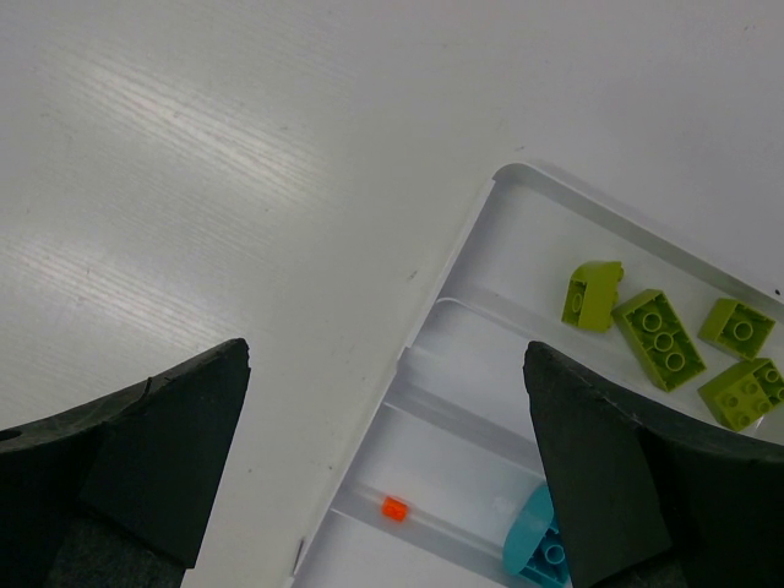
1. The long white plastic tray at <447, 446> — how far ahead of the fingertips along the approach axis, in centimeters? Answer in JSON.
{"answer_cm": 5.4}
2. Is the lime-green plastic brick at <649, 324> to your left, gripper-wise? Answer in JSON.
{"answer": false}
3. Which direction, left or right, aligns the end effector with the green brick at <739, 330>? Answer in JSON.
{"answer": "right"}
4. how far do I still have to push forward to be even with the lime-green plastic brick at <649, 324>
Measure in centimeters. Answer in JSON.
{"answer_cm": 11.2}
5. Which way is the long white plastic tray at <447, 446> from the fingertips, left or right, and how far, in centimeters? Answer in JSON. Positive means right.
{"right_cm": 3.8}
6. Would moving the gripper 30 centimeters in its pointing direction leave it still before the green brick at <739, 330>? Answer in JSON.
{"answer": false}
